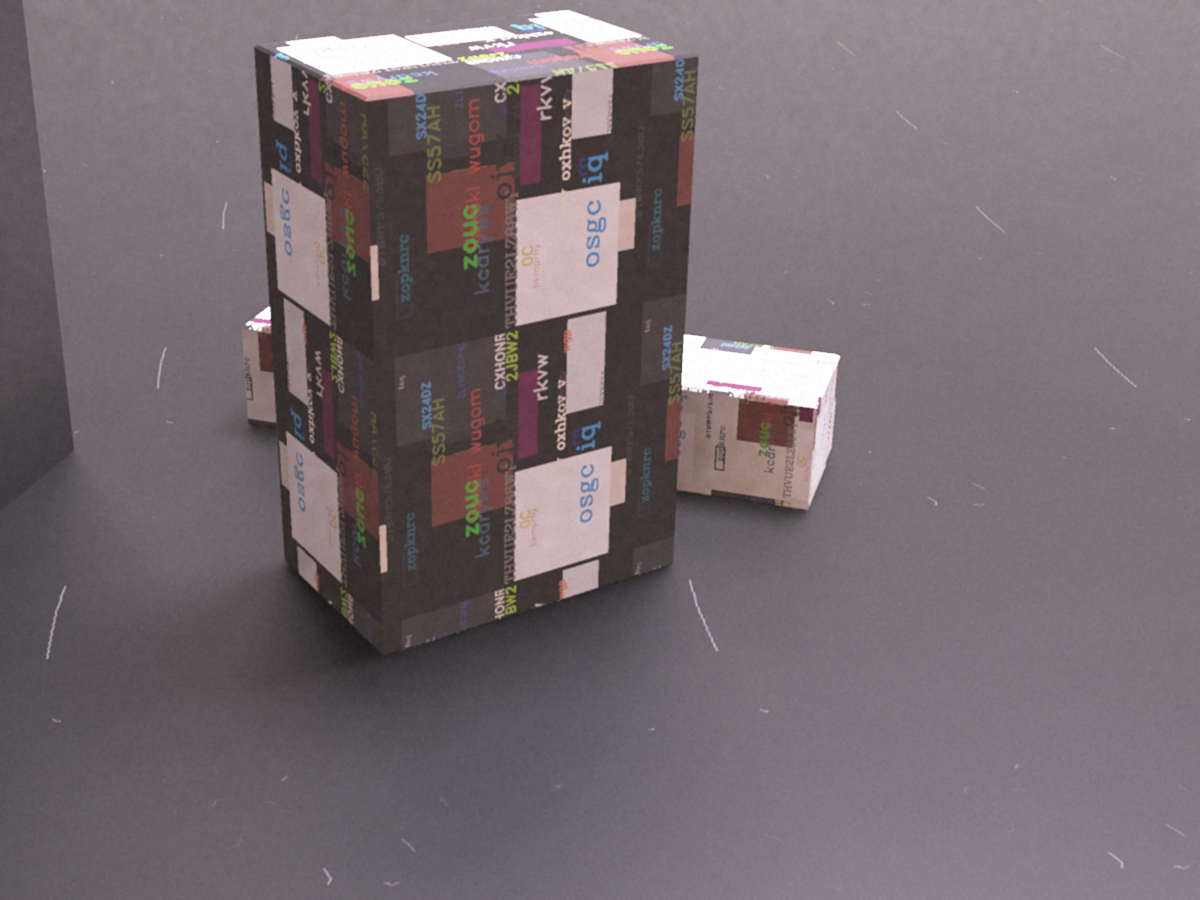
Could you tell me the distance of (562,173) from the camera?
46.7cm

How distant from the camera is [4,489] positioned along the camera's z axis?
569 millimetres

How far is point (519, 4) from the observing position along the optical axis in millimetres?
1321

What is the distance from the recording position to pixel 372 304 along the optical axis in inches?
17.65

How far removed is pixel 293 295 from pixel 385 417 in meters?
0.052

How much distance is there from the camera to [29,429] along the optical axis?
579mm

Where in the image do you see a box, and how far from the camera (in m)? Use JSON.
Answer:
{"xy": [476, 312], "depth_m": 0.468}

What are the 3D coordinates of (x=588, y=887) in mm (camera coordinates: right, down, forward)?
(-3, 102, 408)

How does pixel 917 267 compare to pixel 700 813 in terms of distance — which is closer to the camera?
pixel 700 813

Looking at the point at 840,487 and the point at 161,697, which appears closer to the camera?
the point at 161,697

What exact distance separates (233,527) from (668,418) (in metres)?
0.148

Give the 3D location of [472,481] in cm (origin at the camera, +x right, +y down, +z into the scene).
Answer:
(-3.6, 0.9, 48.9)

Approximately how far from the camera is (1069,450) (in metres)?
0.631

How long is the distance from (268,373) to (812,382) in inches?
7.57

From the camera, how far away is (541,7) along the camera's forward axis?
1.313 meters

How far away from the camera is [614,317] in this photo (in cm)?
49.6

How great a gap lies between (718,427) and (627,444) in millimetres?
70

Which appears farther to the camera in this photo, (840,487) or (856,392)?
(856,392)
